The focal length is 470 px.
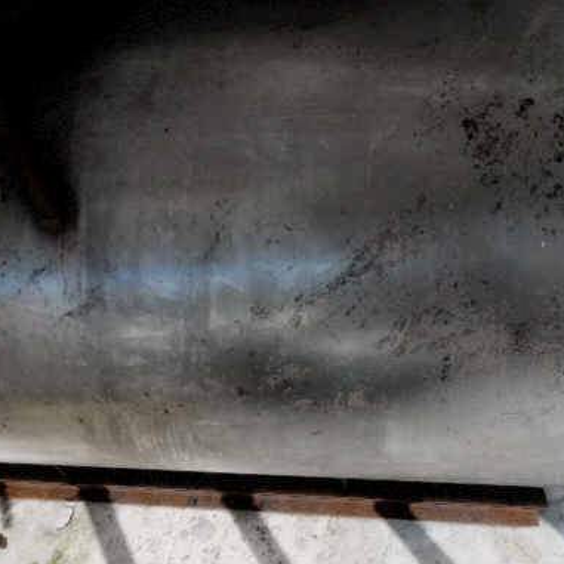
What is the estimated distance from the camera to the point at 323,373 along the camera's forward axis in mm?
2257

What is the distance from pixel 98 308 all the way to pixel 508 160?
6.39 feet

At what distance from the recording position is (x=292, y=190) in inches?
79.9

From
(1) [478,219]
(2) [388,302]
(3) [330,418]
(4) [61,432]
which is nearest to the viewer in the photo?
(1) [478,219]

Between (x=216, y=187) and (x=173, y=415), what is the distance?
4.00 feet

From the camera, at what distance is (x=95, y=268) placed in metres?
2.27

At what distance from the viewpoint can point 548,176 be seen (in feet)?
5.94

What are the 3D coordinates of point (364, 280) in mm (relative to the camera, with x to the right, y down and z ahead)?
(360, -16, 2035)

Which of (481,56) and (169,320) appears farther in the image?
(169,320)

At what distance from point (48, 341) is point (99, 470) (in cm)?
235

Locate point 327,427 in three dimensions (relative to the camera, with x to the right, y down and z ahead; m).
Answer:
(0.24, 0.70, 2.47)

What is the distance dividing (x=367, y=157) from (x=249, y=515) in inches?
135

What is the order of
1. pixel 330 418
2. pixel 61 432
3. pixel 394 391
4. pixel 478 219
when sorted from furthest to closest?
pixel 61 432, pixel 330 418, pixel 394 391, pixel 478 219

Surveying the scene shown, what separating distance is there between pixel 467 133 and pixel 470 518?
330cm

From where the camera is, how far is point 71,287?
232 centimetres

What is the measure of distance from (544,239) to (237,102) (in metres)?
1.45

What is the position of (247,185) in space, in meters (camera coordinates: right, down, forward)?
(-0.15, -0.43, 2.07)

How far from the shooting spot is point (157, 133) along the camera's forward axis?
2.17 meters

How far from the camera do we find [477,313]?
199 cm

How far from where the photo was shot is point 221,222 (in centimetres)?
211

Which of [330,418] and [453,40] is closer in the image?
[453,40]

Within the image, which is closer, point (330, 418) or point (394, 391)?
point (394, 391)

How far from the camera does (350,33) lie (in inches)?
82.1
